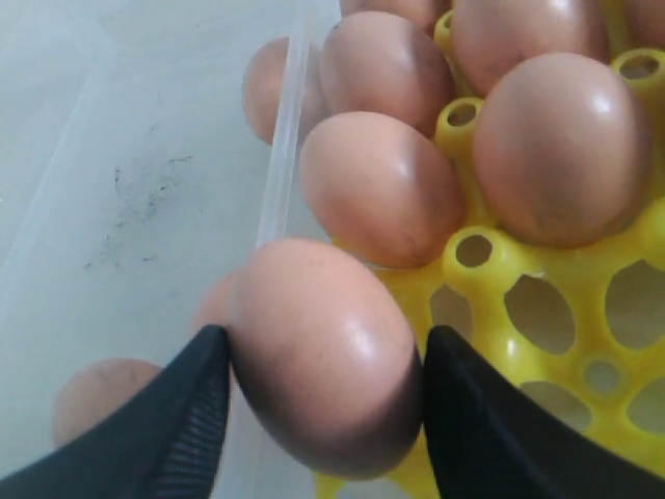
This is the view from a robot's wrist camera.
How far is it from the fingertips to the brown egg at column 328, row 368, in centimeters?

2.2cm

